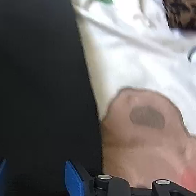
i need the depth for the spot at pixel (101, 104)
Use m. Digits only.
0.242
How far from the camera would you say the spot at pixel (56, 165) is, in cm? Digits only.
18.6
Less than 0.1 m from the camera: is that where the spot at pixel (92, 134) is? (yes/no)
no
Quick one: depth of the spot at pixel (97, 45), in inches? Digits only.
11.1
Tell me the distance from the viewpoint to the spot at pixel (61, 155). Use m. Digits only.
0.190
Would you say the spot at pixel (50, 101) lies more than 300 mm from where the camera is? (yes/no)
no
